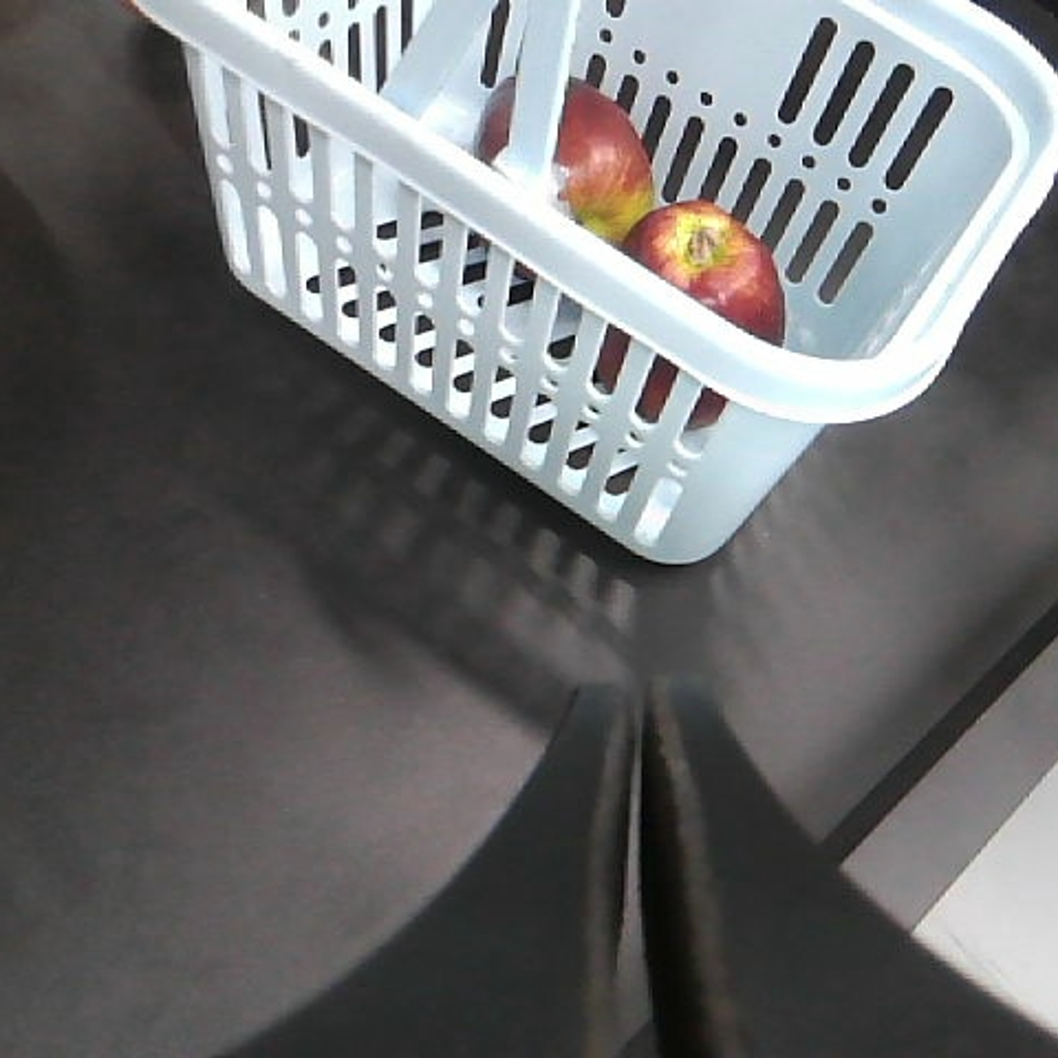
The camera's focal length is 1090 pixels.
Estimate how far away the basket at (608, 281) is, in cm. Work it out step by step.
Physical size ≈ 25.8 cm
Edge pixels: (241, 281), (988, 281)
Size in the image = 988 − 241 = 747 px
Depth = focal length × physical size / size in the image = 1090 × 25.8 / 747 = 37.6 cm
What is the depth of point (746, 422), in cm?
30.3
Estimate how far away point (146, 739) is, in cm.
32.5
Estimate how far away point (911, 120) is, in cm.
40.4
